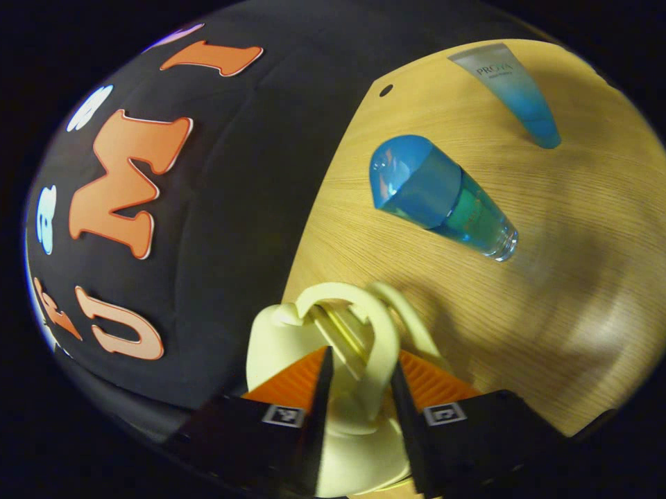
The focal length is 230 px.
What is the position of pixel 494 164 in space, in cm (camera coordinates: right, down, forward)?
(15.6, -9.7, 16.1)

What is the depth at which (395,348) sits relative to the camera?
4.44 inches

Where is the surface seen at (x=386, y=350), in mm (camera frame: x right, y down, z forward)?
(29, 66, 112)

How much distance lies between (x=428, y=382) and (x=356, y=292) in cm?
7.7

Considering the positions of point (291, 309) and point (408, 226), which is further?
point (408, 226)

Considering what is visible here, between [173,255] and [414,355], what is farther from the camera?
[173,255]

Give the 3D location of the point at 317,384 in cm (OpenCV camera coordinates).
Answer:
(-1.0, 7.7, 9.2)

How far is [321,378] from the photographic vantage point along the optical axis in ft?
0.327

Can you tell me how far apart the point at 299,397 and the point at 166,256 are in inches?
21.83

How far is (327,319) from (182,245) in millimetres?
481

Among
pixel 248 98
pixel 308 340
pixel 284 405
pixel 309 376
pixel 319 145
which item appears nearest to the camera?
pixel 284 405

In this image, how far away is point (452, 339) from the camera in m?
0.167

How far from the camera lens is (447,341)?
0.562ft

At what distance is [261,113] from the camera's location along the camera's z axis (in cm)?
42.1

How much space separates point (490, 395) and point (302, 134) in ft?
2.012

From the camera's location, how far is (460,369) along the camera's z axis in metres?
0.147

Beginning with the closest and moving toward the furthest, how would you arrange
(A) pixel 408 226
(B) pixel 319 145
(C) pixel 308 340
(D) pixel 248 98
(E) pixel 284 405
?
(E) pixel 284 405
(C) pixel 308 340
(A) pixel 408 226
(D) pixel 248 98
(B) pixel 319 145

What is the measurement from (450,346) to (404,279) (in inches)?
4.03

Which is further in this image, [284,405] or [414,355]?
[414,355]

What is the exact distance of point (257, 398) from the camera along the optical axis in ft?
0.249

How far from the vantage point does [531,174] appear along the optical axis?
125 mm

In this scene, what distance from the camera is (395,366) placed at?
107mm

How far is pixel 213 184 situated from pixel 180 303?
0.360m
